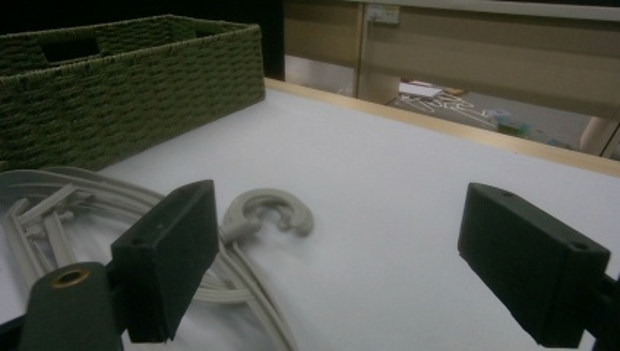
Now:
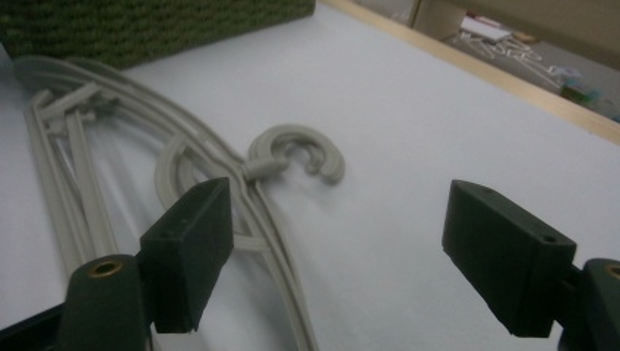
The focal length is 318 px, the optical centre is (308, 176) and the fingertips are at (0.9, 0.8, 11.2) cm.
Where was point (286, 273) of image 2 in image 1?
[274, 317]
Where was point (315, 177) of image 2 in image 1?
[287, 232]
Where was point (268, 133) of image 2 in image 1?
[238, 199]
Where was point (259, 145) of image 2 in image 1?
[232, 210]
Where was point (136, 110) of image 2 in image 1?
[112, 202]
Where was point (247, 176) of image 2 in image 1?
[225, 239]
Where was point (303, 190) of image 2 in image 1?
[278, 246]
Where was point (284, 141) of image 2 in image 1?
[254, 205]
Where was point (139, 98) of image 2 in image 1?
[115, 190]
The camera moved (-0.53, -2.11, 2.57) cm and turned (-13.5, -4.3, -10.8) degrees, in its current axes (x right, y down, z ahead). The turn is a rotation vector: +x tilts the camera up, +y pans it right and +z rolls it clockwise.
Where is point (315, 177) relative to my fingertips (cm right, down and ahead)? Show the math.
Same point in image 1: (287, 232)
Lens distortion: small
With the camera's turn undone = (287, 232) rotated by (13.5, 4.3, 10.8) degrees = (308, 154)
Parallax in y = 154 - 177 = -23 px
Pixels from centre = 154 - 176 = -22 px
Depth = (focal length × move down - pixels from centre × move ahead) / parallax = (318 × (-2.11) - (-22) × 2.57) / (-23) = (-670.98 - (-56.54)) / (-23) = -614.44 / (-23) = 26.7 cm
Right of the camera = (x - centre x) × depth / focal length = (315 - 308) × 26.7 / 318 = 0.6 cm
Down from the camera = (y - centre y) × depth / focal length = (177 - 176) × 26.7 / 318 = 0.1 cm
From the fingertips = (right, down, depth) - fingertips = (0.6, 0.1, 26.7) - (0.9, 0.8, 11.2) = (-0.3, -0.7, 15.5) cm
Between the fingers? no
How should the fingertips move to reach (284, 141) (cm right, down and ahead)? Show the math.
Same point in image 1: (254, 205)
Lens distortion: small
With the camera's turn undone = (254, 205) rotated by (13.5, 4.3, 10.8) degrees = (280, 122)
Parallax in y = 122 - 141 = -19 px
Pixels from centre = 122 - 176 = -54 px
Depth = (focal length × move down - pixels from centre × move ahead) / parallax = (318 × (-2.11) - (-54) × 2.57) / (-19) = (-670.98 - (-138.78)) / (-19) = -532.2 / (-19) = 28.0 cm
Right of the camera = (x - centre x) × depth / focal length = (284 - 308) × 28.0 / 318 = -2.1 cm
Down from the camera = (y - centre y) × depth / focal length = (141 - 176) × 28.0 / 318 = -3.1 cm
From the fingertips = (right, down, depth) - fingertips = (-2.1, -3.1, 28.0) - (0.9, 0.8, 11.2) = (-3.0, -3.9, 16.8) cm
Between the fingers? no
